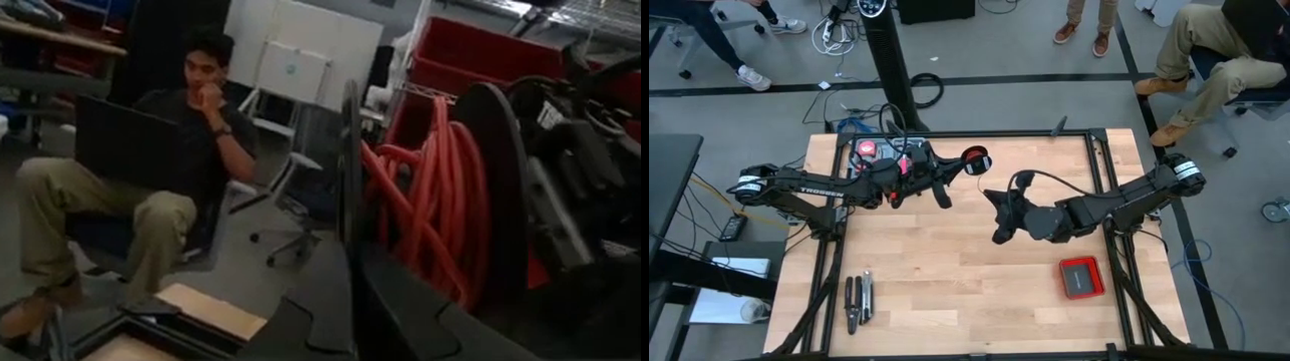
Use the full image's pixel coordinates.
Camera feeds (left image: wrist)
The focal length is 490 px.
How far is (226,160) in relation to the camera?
6.210 feet

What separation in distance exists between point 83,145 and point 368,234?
5.619ft

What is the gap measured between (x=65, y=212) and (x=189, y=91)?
2.205ft

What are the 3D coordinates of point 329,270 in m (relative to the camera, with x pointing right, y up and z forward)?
(0.002, -0.016, 0.087)

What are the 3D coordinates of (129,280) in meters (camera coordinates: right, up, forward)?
(-0.608, -0.321, 1.561)

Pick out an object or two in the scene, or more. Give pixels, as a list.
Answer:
- red wire (431, 211)

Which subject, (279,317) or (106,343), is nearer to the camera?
(279,317)

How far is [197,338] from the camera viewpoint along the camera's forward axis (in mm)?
659

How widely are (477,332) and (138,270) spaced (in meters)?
1.581

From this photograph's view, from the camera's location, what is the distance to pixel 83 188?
5.243ft

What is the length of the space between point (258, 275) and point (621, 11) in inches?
131.28

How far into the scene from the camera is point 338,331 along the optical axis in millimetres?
66

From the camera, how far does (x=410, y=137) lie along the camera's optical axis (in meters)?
1.908

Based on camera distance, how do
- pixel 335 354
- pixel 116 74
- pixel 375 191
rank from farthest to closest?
pixel 116 74 → pixel 375 191 → pixel 335 354

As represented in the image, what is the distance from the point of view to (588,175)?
20.0cm

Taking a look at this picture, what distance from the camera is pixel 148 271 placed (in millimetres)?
1511

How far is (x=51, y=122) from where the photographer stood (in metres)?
3.925

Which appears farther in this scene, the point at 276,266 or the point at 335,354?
the point at 276,266
